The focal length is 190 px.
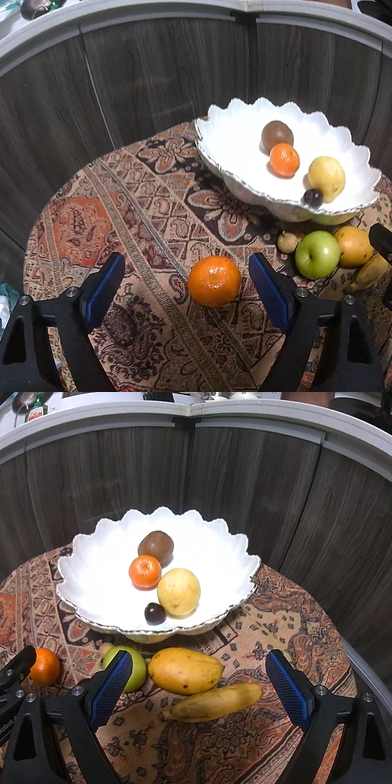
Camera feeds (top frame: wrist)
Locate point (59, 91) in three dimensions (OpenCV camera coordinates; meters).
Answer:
(-0.258, -0.208, 0.245)

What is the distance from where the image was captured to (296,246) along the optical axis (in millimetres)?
165

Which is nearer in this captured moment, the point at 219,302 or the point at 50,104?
the point at 219,302

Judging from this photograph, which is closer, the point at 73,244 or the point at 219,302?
the point at 219,302

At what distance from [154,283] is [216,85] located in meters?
0.49

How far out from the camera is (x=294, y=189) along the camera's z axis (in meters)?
0.23

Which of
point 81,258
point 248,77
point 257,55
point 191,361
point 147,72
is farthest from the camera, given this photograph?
point 248,77

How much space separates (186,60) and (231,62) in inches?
5.88

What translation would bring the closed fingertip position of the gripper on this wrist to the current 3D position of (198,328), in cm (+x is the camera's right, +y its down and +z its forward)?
(1.0, 7.4, 0.3)

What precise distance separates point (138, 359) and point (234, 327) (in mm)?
90

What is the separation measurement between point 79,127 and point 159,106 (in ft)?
0.63

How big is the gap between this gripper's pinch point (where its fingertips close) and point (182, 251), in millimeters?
62

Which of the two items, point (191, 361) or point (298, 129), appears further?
point (298, 129)

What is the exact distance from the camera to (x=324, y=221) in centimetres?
15.8

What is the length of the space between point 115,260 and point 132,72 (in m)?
0.38

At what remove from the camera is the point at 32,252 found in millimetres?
181

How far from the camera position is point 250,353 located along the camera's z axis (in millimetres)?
110

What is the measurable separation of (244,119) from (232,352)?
342 millimetres

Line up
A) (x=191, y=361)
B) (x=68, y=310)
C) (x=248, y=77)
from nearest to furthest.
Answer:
(x=68, y=310), (x=191, y=361), (x=248, y=77)

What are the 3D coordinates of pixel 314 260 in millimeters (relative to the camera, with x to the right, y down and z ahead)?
(108, 56, 137)

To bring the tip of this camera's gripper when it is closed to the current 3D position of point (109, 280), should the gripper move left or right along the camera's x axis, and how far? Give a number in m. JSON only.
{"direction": "left", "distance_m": 0.038}

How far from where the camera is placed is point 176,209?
22.8cm

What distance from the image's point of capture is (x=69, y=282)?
158mm

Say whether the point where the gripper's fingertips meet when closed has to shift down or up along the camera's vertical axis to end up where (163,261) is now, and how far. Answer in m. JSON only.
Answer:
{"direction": "down", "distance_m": 0.026}

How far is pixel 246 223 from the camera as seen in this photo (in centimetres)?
21.0

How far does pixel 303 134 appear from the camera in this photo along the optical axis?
30.2cm

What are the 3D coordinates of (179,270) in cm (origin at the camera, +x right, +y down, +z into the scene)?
(-1.5, 7.4, 17.4)
